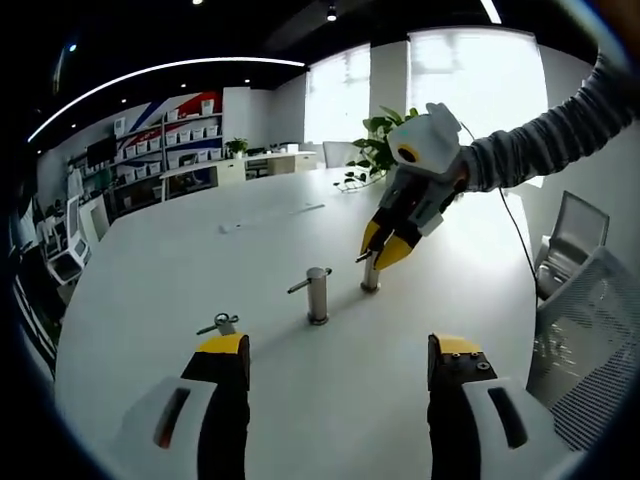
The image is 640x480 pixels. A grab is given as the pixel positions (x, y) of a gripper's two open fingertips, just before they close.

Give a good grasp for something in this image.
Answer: [[287, 324], [339, 279]]

